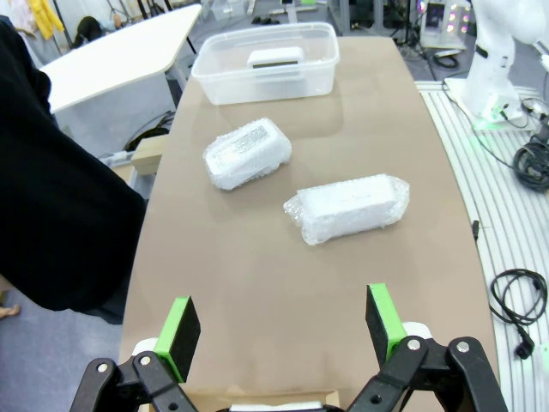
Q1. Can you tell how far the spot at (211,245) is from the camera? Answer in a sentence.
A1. It's about 0.521 meters away.

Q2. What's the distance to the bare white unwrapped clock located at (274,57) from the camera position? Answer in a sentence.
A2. Its depth is about 0.671 meters.

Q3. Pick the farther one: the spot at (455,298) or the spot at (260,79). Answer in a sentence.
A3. That's the spot at (260,79).

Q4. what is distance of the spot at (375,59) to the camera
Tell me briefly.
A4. Roughly 0.736 meters.

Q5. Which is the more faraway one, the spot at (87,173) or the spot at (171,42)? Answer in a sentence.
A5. The spot at (171,42) lies farther out.

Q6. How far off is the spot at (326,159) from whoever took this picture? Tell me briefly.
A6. About 0.580 meters from the camera.

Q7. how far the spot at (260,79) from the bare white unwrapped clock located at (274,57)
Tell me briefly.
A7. About 0.094 meters, straight-line.

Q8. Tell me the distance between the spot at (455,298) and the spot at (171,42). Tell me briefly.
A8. Approximately 1.168 meters.

